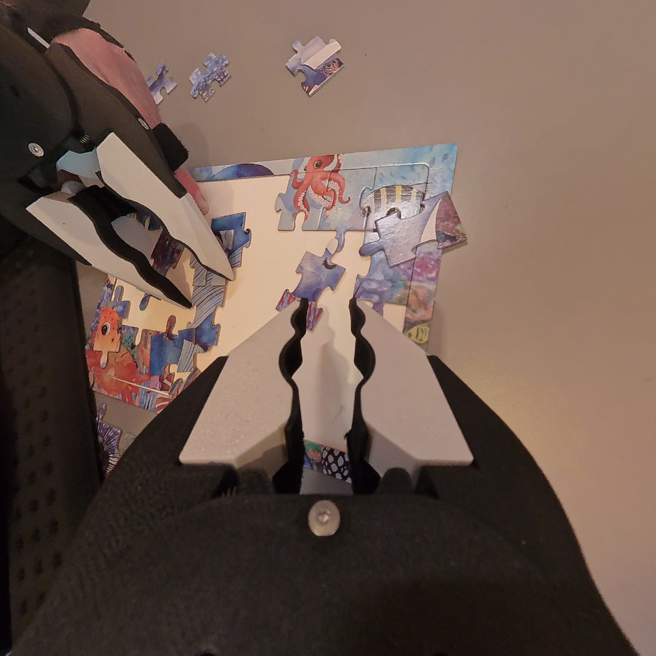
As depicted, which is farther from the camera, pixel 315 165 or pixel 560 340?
pixel 315 165

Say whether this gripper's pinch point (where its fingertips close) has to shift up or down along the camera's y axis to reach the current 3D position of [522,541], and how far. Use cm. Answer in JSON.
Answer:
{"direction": "down", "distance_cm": 5.4}

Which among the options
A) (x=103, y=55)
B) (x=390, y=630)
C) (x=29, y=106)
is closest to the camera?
(x=390, y=630)

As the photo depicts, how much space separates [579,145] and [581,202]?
3.4cm

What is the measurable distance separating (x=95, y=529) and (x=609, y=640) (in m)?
0.085

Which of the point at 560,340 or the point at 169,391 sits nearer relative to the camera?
the point at 560,340

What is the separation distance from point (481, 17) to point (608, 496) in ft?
0.946

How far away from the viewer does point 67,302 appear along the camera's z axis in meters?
0.270

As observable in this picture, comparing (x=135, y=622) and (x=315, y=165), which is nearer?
(x=135, y=622)

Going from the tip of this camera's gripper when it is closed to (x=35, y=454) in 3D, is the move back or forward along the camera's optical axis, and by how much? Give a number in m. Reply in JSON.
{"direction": "forward", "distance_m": 0.076}

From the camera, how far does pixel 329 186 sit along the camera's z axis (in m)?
0.201

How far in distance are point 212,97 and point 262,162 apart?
106mm

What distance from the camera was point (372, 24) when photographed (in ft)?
0.697

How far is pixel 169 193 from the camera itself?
164 millimetres

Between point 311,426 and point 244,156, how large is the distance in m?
0.226

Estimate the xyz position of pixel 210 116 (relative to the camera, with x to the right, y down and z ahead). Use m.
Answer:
(-0.111, -0.199, 0.259)

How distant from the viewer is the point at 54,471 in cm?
21.7

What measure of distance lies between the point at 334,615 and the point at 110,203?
0.819 ft

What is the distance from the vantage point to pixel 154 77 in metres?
0.301

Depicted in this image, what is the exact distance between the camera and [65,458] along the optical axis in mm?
218

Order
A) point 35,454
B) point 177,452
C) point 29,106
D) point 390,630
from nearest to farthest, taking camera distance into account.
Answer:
point 390,630 < point 177,452 < point 29,106 < point 35,454

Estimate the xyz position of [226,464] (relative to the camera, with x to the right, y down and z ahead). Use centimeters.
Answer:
(-2.3, 3.1, 6.2)

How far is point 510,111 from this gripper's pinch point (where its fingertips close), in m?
0.160

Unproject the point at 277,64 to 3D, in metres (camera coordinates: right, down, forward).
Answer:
(-0.044, -0.231, 0.241)

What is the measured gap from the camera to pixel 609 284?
13.6cm

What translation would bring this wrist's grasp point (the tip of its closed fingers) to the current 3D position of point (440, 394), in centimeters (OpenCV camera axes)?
(3.2, 3.4, -7.2)

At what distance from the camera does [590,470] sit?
12.6 cm
